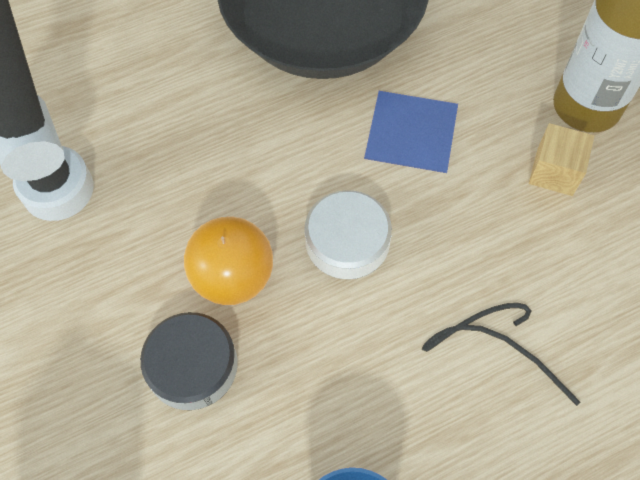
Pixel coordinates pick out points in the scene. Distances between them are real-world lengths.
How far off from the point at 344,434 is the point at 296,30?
0.466 metres

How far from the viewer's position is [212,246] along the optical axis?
27.36 inches

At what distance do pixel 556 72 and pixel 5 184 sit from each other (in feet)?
2.015

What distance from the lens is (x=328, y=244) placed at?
0.740m

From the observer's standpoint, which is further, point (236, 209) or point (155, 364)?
point (236, 209)

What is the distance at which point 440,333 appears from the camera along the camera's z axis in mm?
731

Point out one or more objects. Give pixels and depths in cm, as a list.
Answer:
- cube (561, 159): 76.6 cm

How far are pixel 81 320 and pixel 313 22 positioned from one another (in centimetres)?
42.8

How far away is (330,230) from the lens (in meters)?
0.747

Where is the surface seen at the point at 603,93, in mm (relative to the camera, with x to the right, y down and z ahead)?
(284, -147, 775)

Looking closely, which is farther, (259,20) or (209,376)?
(259,20)

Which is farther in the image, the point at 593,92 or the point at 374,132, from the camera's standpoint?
the point at 374,132

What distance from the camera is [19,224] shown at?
0.792 meters

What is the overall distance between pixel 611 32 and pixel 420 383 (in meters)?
0.367

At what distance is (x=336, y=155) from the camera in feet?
2.707

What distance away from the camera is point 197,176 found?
81.5cm

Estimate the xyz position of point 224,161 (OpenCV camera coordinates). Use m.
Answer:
(-0.102, -0.084, 0.823)

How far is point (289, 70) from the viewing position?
0.848m
